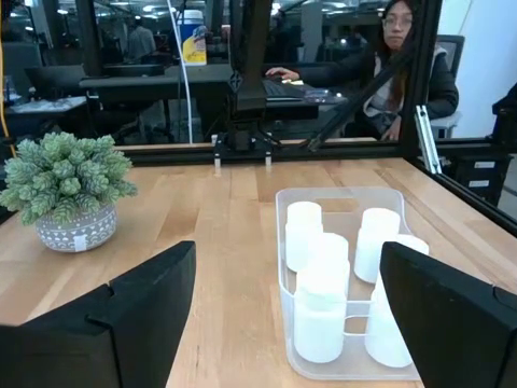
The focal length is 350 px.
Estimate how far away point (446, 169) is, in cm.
78.5
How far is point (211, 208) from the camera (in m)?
0.554
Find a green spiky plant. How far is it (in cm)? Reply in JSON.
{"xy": [66, 171], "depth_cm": 38.4}
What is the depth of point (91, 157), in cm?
42.5
